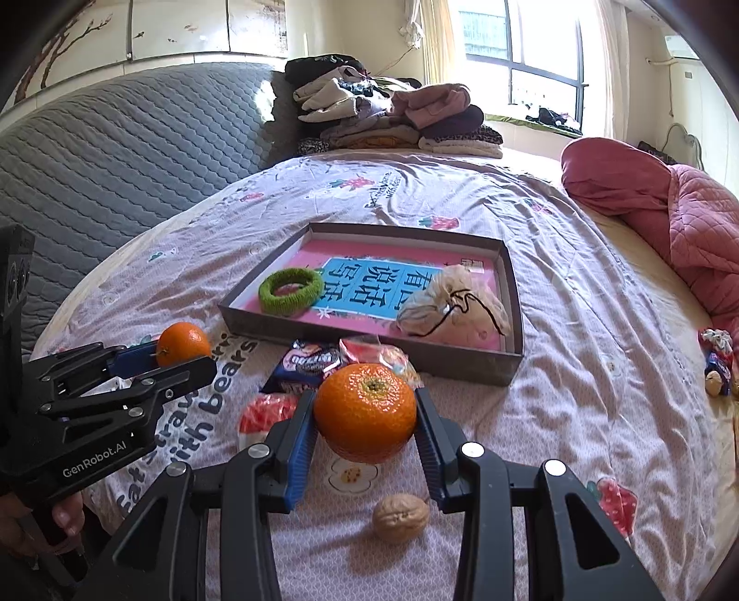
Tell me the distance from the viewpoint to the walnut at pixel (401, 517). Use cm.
That's 13.3 centimeters.
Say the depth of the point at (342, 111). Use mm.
Close to 1027 millimeters.
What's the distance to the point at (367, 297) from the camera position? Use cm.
The point at (367, 297) sits about 31.2 centimeters away.
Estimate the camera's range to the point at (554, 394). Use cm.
Looks like 20.1 centimeters.
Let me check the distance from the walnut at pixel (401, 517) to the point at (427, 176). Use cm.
The distance is about 73.4 centimeters.
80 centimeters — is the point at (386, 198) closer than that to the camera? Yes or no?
yes
